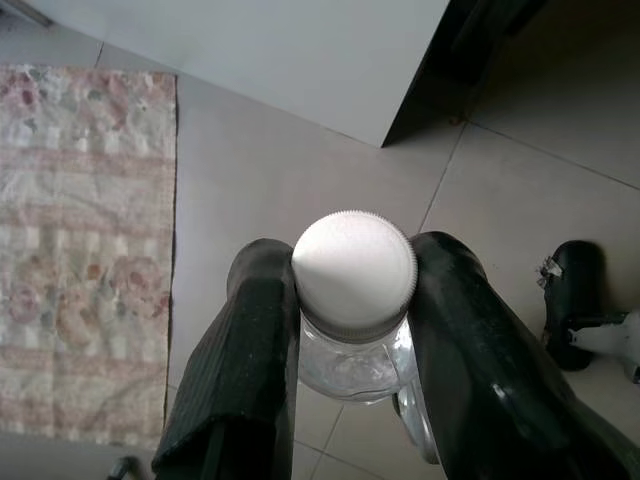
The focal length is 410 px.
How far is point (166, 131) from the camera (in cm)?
67.4
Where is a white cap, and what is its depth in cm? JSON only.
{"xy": [354, 260], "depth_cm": 8.4}
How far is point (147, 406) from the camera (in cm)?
70.5
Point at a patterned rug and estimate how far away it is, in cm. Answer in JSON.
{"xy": [87, 135], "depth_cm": 68.7}
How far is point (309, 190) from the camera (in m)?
0.66
